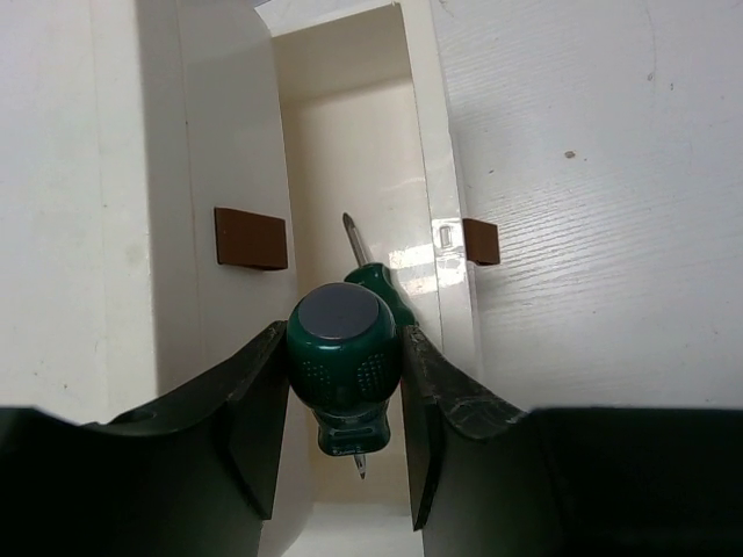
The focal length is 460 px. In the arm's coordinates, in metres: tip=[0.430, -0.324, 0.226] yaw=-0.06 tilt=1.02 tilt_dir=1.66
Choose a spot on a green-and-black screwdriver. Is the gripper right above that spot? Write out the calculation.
Green-and-black screwdriver: pixel (344, 347)
Where the gripper would land: (346, 334)
Error right in the picture ≈ 0.008 m
Error up in the picture ≈ -0.004 m
Picture right, in the arm's axes = (cos(yaw), sin(yaw)) = (cos(-0.06), sin(-0.06)) = (0.998, -0.060)
Picture up, in the arm's axes = (-sin(yaw), cos(yaw)) = (0.060, 0.998)
Move = error right × picture right + error up × picture up = 0.008 × (0.998, -0.060) + (-0.004) × (0.060, 0.998) = (0.008, -0.004) m
Goal = tip + move = (0.430, -0.324) + (0.008, -0.004) = (0.438, -0.328) m
Distance to move = √(0.008² + (-0.004)²) = 0.009 m
Lined up (within 0.02 m)? 0.009 < 0.02, so yes
